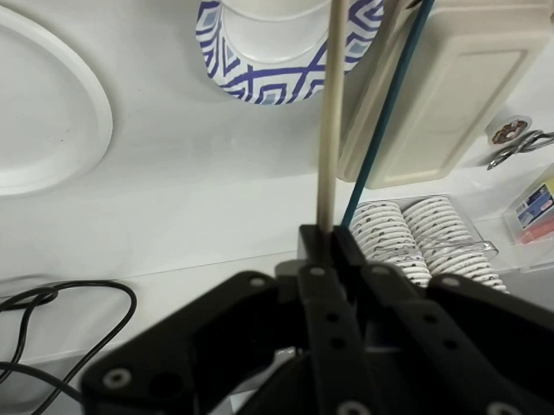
[INFO] distance between the pale chopstick @ 332,115 and the white countertop @ 190,155: 33.1 centimetres
[INFO] camera-to-thin teal stick @ 386,109 distance: 36.3 centimetres
[INFO] the white countertop @ 190,155 range from camera: 46.5 centimetres
[INFO] spatial distance the surface at 351,397 to the surface at 151,177: 44.1 centimetres
[INFO] the pale chopstick @ 332,115 or the surface at 151,177 nearer camera: the pale chopstick @ 332,115
